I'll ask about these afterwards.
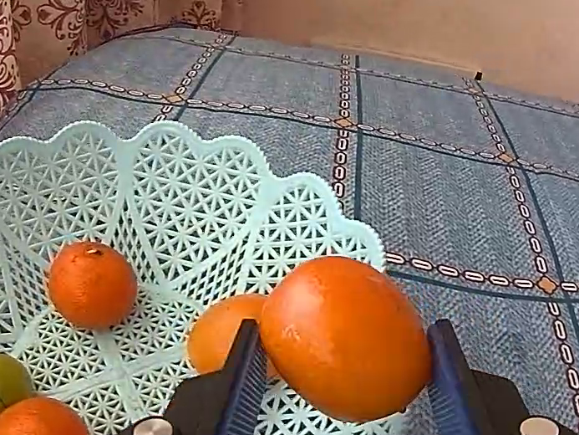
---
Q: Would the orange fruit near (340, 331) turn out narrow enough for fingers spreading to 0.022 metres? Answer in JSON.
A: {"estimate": false}
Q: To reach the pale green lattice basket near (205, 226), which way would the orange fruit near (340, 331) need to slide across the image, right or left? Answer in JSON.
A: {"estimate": "left"}
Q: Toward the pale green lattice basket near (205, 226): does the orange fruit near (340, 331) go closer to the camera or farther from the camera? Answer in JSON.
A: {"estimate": "farther"}
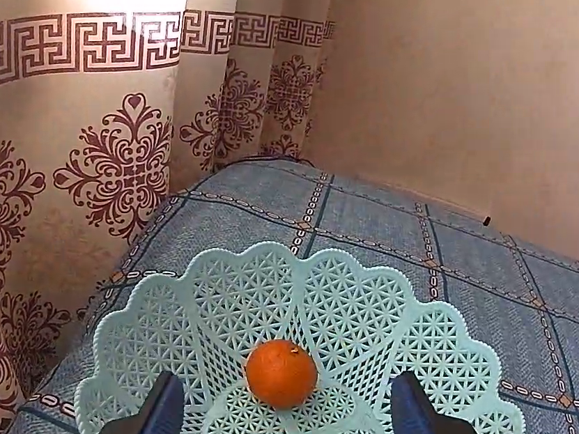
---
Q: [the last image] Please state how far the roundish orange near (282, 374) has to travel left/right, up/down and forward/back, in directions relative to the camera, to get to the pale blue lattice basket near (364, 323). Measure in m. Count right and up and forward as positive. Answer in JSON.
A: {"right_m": 0.053, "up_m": 0.021, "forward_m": 0.051}
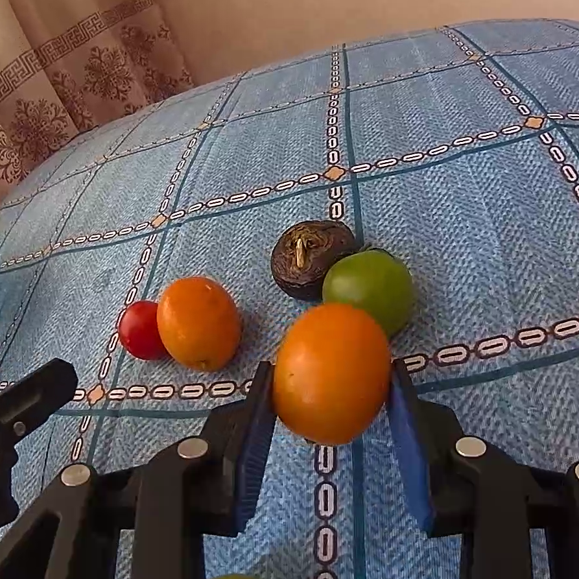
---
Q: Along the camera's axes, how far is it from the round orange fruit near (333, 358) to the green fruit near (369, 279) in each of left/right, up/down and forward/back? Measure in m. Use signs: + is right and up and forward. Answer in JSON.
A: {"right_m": 0.013, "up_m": 0.021, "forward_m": 0.036}
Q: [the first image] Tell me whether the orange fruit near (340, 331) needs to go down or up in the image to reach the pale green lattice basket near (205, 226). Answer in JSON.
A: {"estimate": "up"}
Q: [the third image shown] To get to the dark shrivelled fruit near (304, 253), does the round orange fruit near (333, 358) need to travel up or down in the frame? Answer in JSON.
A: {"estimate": "up"}
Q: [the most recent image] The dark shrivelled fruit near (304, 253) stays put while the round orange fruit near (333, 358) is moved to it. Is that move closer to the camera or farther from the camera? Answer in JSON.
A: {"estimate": "farther"}
